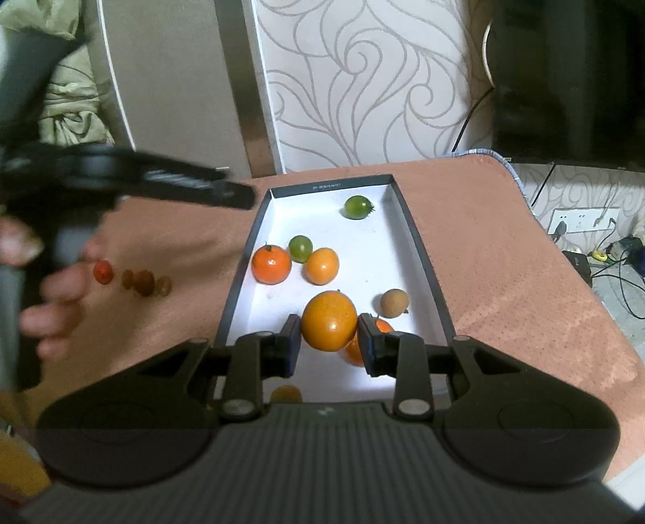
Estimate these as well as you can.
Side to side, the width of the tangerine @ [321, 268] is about 0.03 m.
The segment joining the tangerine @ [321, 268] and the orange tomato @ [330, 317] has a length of 0.15 m.
